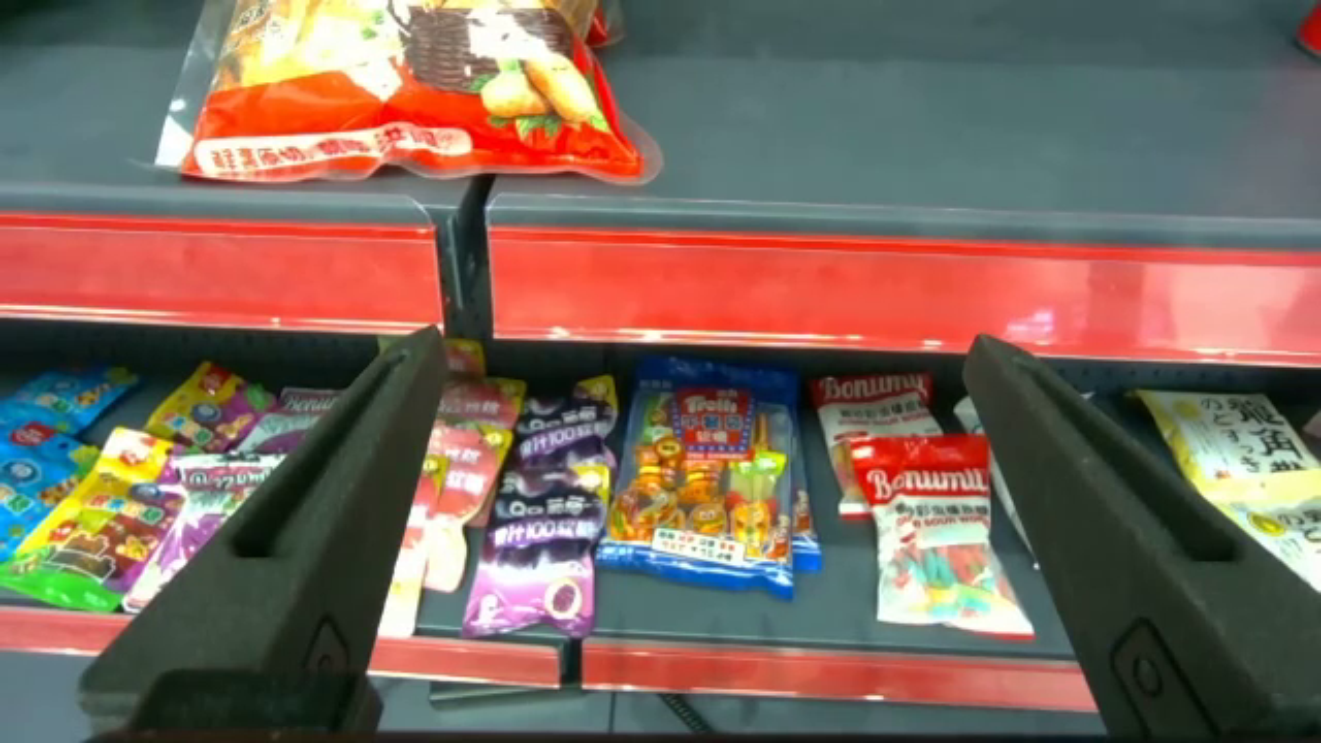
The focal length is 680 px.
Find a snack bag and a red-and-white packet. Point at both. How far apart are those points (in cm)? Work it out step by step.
Snack bag: at (919, 473), depth ≈ 49.1 cm
Red-and-white packet: at (870, 403), depth ≈ 54.6 cm
Gap across the image ≈ 5.3 cm
Depth gap = 54.6 − 49.1 = 5.5 cm
Distance = √(gap across the image² + depth gap²) = √(5.3² + 5.5²) = 7.6 cm
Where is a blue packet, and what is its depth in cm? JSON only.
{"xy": [67, 399], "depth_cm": 55.3}
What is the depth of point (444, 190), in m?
0.248
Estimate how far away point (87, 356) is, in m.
0.586
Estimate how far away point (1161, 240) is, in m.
0.234
